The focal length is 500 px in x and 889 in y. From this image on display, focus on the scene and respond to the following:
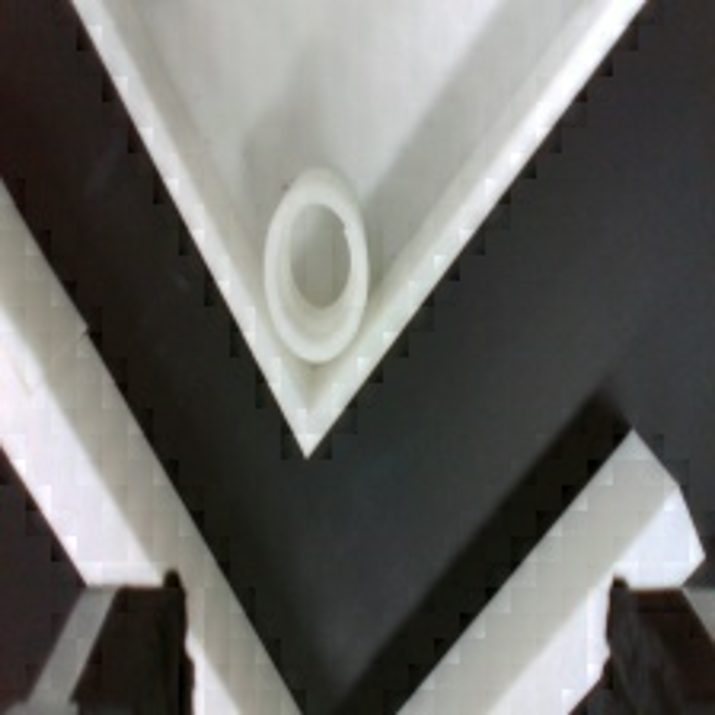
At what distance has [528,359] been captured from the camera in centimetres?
19.6

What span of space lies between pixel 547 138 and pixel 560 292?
0.03 meters

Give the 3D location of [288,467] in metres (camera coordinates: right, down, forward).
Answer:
(-0.029, 0.026, 0.199)

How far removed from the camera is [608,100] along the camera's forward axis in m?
0.18

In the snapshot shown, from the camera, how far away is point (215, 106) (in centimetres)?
17.5

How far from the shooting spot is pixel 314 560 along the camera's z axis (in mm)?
207

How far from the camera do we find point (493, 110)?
179 millimetres

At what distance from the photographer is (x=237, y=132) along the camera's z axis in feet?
0.58

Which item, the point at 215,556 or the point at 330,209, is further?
the point at 215,556

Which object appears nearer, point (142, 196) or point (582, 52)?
point (582, 52)

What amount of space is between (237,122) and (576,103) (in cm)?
12.0

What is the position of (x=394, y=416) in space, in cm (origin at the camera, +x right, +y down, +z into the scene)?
(1.2, 1.4, 19.8)

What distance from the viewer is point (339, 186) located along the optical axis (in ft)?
0.55

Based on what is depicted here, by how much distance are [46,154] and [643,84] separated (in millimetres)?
210

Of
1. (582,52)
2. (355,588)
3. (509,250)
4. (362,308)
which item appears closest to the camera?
(582,52)

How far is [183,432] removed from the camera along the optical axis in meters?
0.20

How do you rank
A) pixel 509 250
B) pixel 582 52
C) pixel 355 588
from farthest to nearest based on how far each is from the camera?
pixel 355 588, pixel 509 250, pixel 582 52

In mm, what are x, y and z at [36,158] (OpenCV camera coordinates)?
(-112, -38, 174)

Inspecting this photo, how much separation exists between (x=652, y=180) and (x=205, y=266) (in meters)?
0.17

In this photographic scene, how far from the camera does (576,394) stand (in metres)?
0.20

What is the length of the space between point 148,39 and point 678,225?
0.19 metres

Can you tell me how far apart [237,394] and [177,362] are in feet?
0.08
